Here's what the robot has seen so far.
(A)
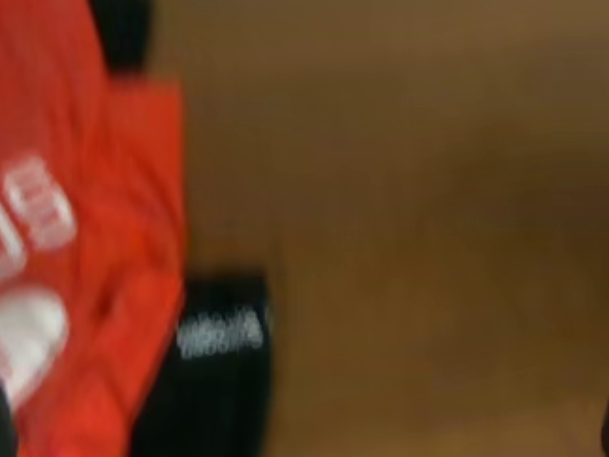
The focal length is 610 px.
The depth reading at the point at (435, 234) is 393 mm.
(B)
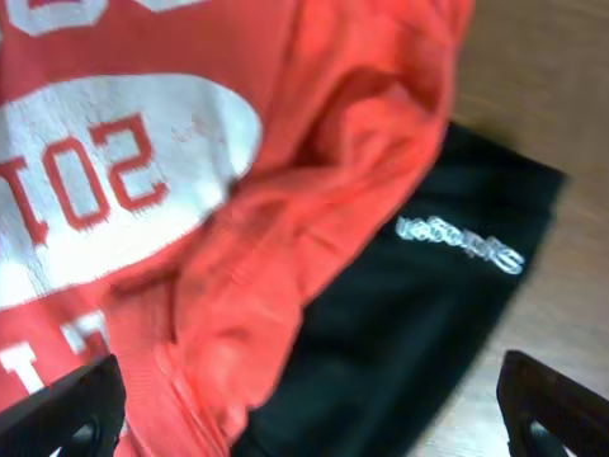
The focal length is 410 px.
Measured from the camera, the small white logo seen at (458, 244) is 164 mm away.
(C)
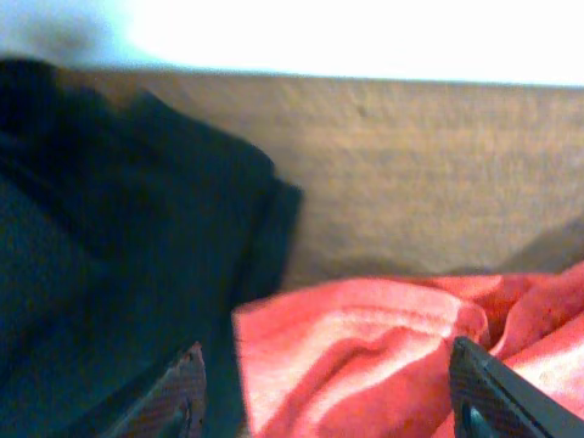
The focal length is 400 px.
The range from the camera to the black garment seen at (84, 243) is 127 mm.
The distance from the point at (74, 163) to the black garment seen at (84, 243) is 29 mm.
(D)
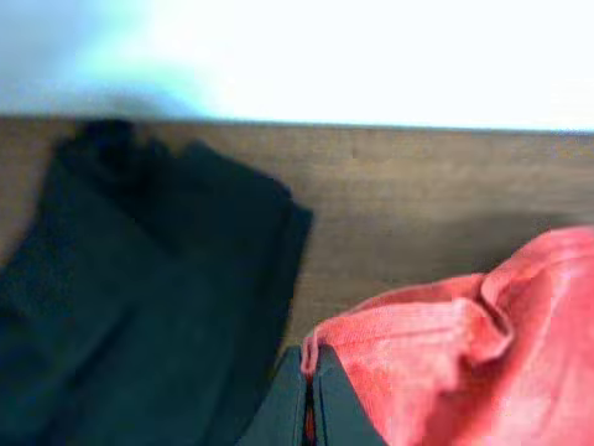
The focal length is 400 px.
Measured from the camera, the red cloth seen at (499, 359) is 172 mm away.
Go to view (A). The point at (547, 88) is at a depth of 453 mm.
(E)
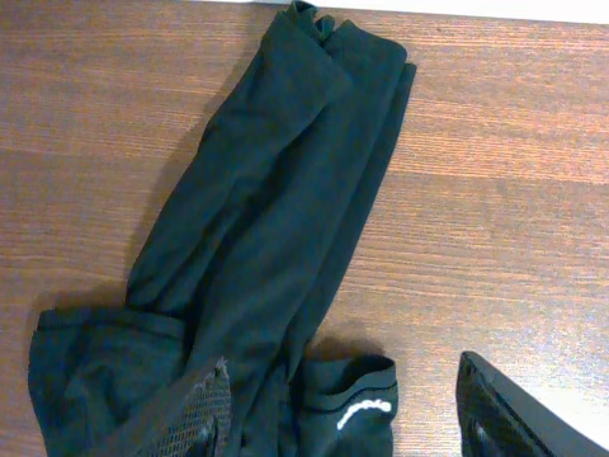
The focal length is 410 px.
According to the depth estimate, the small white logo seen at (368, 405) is 316 mm from the camera.
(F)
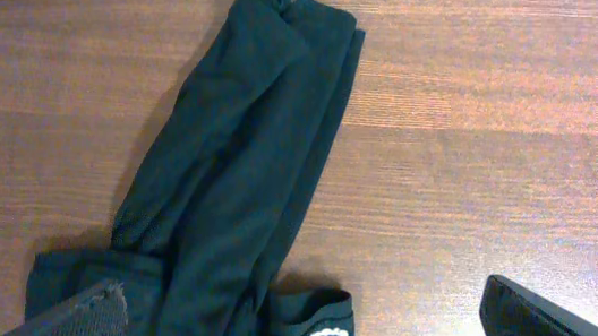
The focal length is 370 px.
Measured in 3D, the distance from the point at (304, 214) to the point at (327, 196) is 29 mm.
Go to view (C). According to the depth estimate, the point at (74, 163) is 138 mm from the camera.
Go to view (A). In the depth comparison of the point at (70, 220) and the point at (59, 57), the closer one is the point at (70, 220).
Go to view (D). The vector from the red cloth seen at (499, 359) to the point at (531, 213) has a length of 77 mm.
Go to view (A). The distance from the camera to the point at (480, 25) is 487 mm.
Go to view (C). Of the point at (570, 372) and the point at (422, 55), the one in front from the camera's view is the point at (570, 372).
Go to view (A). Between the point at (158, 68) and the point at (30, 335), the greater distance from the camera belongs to the point at (158, 68).
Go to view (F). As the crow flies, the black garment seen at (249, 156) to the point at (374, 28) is 183 mm.
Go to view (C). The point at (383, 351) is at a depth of 126 mm.
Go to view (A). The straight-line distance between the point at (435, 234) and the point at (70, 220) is 228 mm.
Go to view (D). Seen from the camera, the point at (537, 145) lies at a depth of 206 mm.
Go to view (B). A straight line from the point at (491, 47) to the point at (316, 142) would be 87 mm long.
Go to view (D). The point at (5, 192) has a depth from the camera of 232 mm.
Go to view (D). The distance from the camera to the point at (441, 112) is 202 mm.
